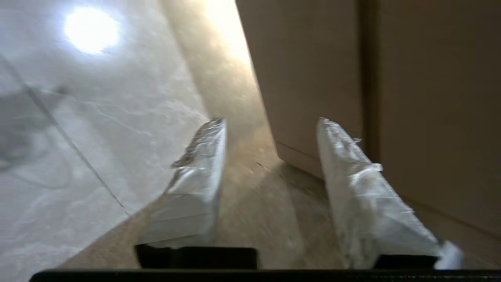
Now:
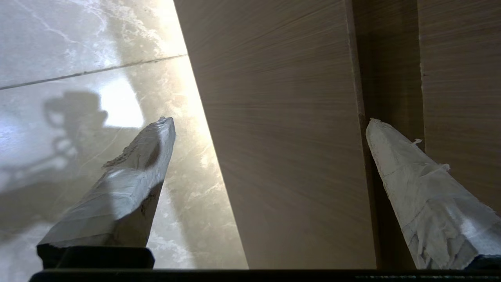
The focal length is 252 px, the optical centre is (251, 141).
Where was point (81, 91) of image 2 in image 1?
out of view
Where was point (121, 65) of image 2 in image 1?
out of view
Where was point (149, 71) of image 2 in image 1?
out of view
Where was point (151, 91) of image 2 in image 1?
out of view
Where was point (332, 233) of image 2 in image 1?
[325, 17]
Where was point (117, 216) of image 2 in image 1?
on the gripper
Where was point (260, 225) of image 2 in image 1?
[273, 51]
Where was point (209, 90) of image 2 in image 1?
out of view
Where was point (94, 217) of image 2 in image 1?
on the gripper
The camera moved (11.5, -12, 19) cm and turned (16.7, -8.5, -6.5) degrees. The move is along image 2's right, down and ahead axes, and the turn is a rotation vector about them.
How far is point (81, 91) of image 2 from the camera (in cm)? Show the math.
In image 1: out of view, so can't triangulate
Depth by eye ≈ 48.5 cm
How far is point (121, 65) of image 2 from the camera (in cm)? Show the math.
In image 1: out of view, so can't triangulate
Depth by eye ≈ 51.9 cm
